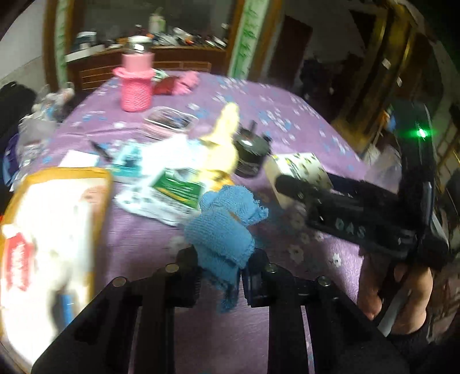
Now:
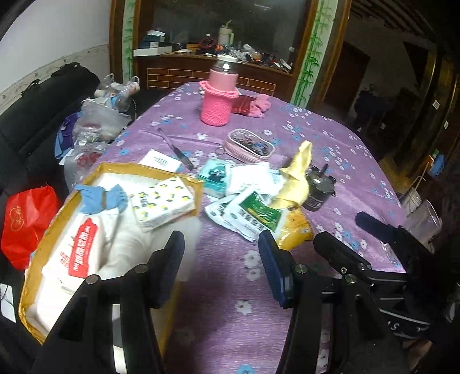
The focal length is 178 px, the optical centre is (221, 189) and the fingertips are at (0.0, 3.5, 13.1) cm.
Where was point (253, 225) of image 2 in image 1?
[171, 206]
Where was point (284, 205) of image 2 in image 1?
[208, 177]
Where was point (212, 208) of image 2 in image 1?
[125, 196]
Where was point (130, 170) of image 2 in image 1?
[48, 176]
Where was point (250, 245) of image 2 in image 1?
[174, 231]
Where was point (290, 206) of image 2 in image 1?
[217, 177]
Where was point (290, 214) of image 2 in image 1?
[217, 186]
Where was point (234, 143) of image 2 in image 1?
[151, 123]
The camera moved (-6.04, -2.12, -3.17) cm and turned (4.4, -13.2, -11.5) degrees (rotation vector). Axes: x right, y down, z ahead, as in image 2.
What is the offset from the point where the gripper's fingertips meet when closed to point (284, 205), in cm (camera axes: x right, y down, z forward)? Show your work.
Same point in image 1: (208, 177)
Lens distortion: too large to triangulate
Depth ≈ 26.1 cm
Right of the camera ≈ 9.7 cm
Down from the camera ≈ 2.6 cm
Offset = (right, down, depth) − fingertips = (9.7, 2.6, 26.1) − (0.0, 3.5, 13.1) = (9.7, -0.9, 13.0) cm
Between the fingers? no
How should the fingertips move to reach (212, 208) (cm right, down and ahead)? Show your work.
Same point in image 1: (125, 196)
Lens distortion: too large to triangulate
Depth ≈ 25.2 cm
Right of the camera = (x − centre x) × depth / focal length = (212 − 221) × 25.2 / 178 = -1.3 cm
Down from the camera = (y − centre y) × depth / focal length = (208 − 189) × 25.2 / 178 = 2.7 cm
Offset = (right, down, depth) − fingertips = (-1.3, 2.7, 25.2) − (0.0, 3.5, 13.1) = (-1.3, -0.8, 12.1) cm
Between the fingers? no
